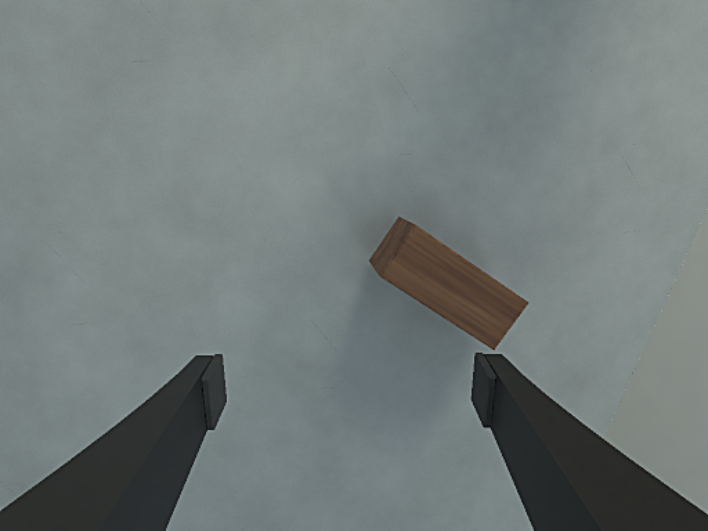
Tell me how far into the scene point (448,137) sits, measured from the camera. 300 mm
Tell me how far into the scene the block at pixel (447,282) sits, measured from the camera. 268 mm
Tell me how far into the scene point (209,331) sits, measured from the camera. 310 mm
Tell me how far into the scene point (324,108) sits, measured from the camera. 289 mm
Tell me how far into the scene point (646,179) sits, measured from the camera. 319 mm
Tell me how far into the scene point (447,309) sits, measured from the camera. 271 mm
